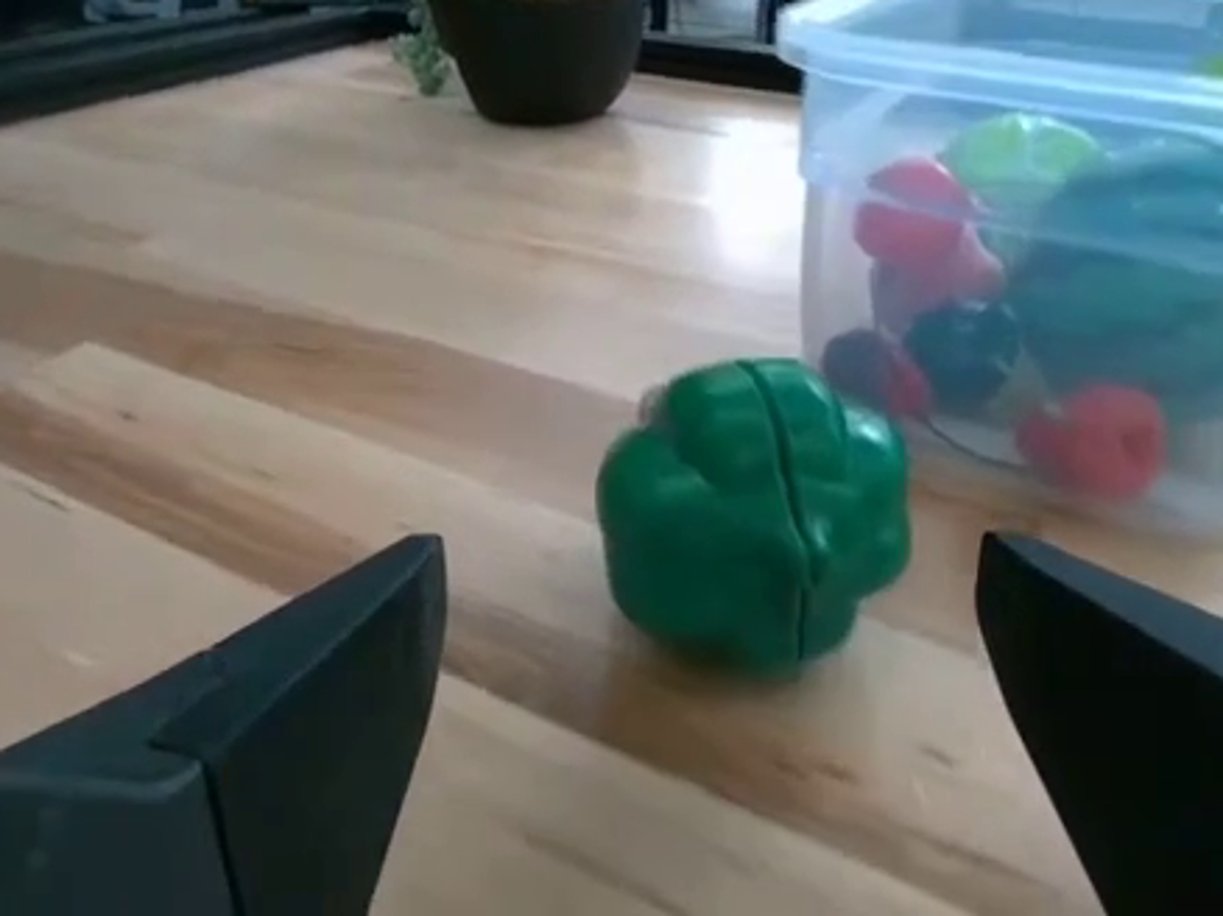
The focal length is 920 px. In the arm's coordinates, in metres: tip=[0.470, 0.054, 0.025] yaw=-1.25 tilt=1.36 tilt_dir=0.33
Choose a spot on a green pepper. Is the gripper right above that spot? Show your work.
Green pepper: pixel (752, 515)
Going straight down, the gripper lands at: (713, 780)
Error right in the picture ≈ 0.005 m
Error up in the picture ≈ 0.016 m
Picture right, in the arm's axes = (cos(yaw), sin(yaw)) = (cos(-1.25), sin(-1.25)) = (0.315, -0.949)
Picture up, in the arm's axes = (-sin(yaw), cos(yaw)) = (0.949, 0.315)
Move = error right × picture right + error up × picture up = 0.005 × (0.315, -0.949) + 0.016 × (0.949, 0.315) = (0.017, 0.000) m
Goal = tip + move = (0.470, 0.054) + (0.017, 0.000) = (0.487, 0.054) m
Distance to move = √(0.017² + 0.000²) = 0.017 m
Lined up (within 0.02 m)? 0.017 < 0.02, so yes
